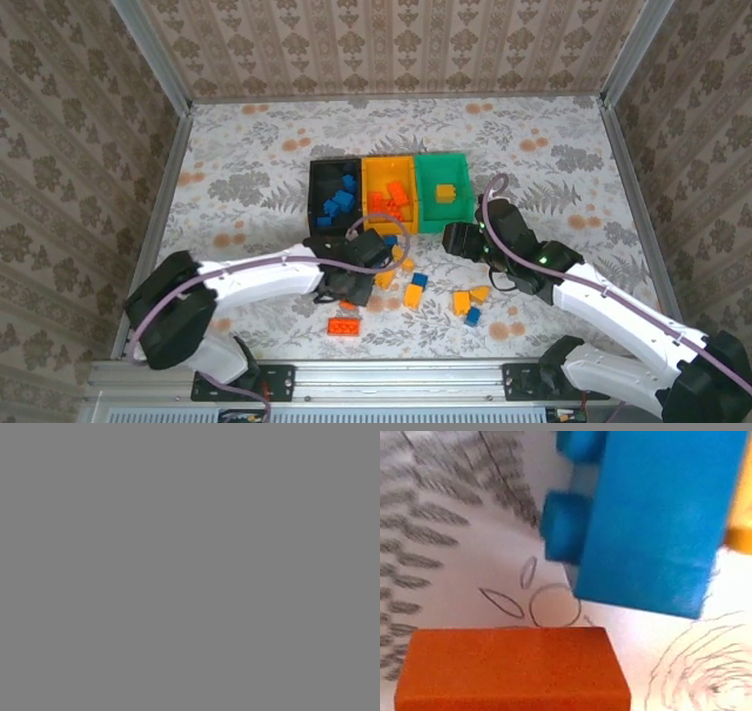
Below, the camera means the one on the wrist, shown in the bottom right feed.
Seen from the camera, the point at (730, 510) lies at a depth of 78 millimetres.
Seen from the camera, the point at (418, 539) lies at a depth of 106 millimetres.
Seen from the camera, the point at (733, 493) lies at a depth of 77 millimetres.
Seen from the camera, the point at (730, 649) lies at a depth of 119 millimetres.
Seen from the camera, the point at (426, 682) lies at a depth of 74 millimetres.
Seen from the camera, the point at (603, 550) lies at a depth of 78 millimetres.
